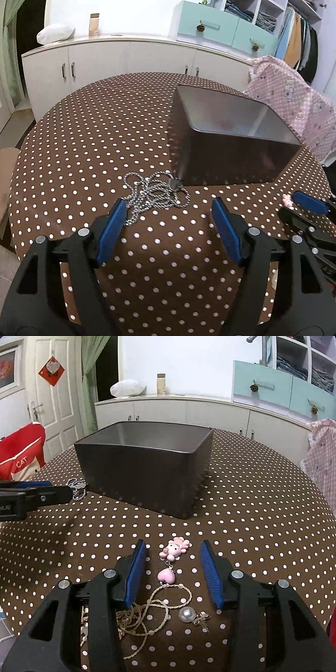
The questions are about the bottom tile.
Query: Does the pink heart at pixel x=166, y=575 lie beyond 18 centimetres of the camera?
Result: No.
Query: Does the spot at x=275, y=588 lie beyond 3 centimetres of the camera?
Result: Yes.
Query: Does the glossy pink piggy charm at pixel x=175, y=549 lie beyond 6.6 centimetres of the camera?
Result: Yes.
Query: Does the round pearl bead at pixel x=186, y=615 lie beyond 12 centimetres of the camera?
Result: No.
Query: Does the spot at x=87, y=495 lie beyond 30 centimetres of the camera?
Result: No.
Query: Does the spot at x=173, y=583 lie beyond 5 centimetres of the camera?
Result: Yes.
